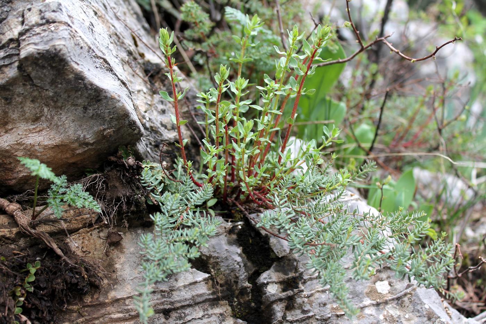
Q: Does the green shrub fit in 32 centimeters of space side to side? Answer yes or no.
A: yes
Q: What would a ruler say the small plant sprout at pixel <57, 191> is, lengthwise (centimeters)? Number only.
A: 5.9
Q: How far does the camera sit from the broad green leaf at pixel <322, 79> (centimeters)? Number only.
A: 49.7
Q: How long would a straight line from the green shrub at pixel <275, 179> to the red plant stem at pixel <178, 122> be (centimeters)? Number only.
A: 8.1
